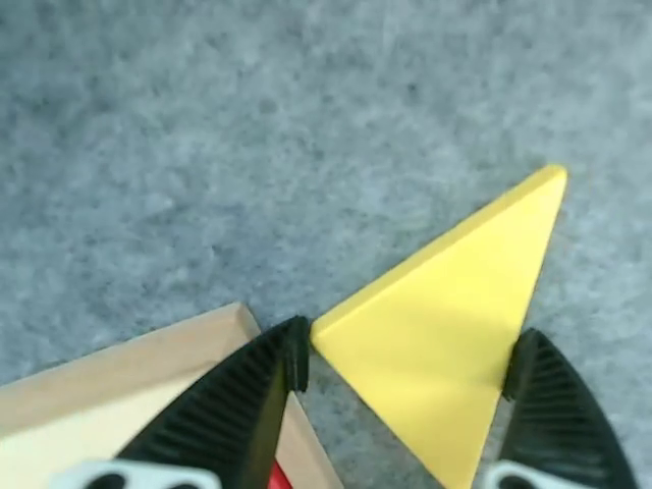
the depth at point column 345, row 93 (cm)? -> approx. 9.7 cm
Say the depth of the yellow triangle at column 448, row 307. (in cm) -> approx. 10.6 cm
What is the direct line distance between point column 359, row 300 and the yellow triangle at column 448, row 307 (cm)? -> approx. 2.1 cm
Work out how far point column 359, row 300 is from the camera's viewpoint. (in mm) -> approx. 110 mm
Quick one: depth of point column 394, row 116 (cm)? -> approx. 9.8 cm
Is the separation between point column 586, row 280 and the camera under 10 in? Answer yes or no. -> yes
